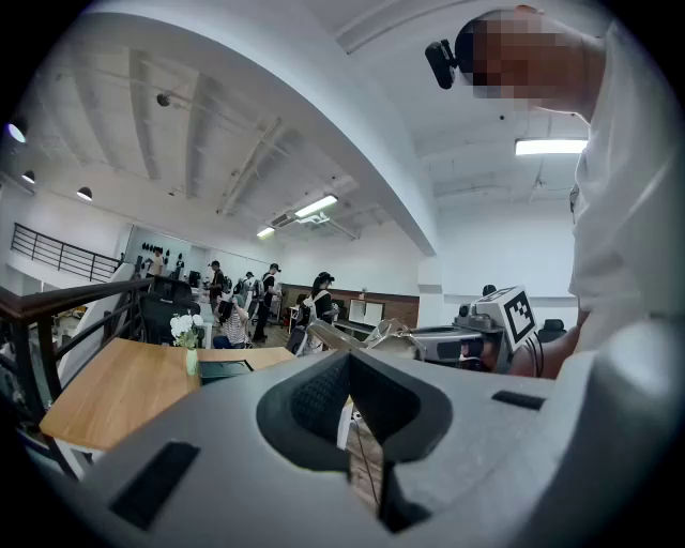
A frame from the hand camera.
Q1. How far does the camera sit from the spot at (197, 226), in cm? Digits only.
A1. 424.1

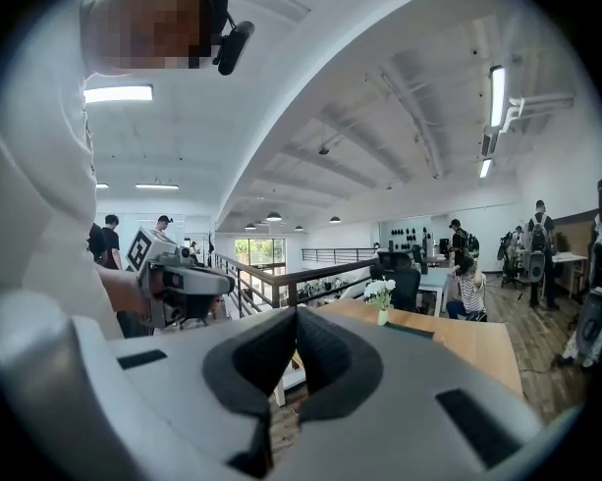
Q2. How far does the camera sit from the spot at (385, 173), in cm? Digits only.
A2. 452.0

